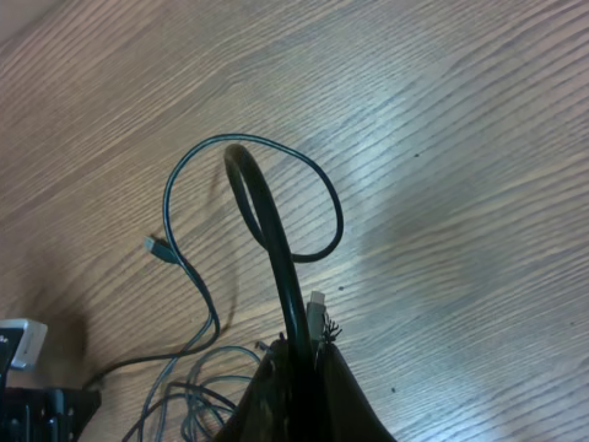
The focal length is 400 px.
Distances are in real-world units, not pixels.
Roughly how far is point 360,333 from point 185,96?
0.946 ft

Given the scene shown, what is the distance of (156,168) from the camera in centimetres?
41.5

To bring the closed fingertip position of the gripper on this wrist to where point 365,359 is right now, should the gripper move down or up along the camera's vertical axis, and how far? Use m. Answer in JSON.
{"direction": "down", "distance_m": 0.098}

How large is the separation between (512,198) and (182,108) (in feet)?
1.057

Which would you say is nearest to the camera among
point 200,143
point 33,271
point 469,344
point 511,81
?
point 511,81

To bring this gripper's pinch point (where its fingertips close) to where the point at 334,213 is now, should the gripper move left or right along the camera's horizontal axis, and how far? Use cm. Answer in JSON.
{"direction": "right", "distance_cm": 3.3}

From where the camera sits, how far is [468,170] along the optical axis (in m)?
0.342

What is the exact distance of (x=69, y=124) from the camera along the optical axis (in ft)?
1.432

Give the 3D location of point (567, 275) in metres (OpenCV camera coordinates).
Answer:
(0.235, 0.047, 0.329)

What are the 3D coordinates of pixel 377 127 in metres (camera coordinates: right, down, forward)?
(0.076, -0.085, 0.358)

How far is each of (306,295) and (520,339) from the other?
19.8cm

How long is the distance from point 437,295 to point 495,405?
0.114m

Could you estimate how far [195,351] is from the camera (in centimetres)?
42.1

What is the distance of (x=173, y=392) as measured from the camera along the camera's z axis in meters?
0.431

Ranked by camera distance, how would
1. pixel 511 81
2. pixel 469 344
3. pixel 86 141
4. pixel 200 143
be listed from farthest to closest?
pixel 86 141 → pixel 200 143 → pixel 469 344 → pixel 511 81

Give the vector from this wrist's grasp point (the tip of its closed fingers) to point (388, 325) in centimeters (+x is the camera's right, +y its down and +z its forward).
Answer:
(8.4, 6.4, 27.6)

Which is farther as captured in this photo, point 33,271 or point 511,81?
point 33,271

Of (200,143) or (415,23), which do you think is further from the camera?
(200,143)

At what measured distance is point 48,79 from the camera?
0.438 m

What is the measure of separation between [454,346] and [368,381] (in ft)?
0.287

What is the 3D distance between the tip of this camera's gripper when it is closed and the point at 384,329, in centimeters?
29.6

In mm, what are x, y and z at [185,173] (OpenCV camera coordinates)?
(-109, -48, 408)

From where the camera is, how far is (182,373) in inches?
16.82

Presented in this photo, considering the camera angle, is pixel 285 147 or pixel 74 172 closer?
pixel 285 147

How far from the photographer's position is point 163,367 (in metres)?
0.432

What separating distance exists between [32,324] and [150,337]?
0.108 m

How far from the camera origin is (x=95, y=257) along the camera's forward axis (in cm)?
44.1
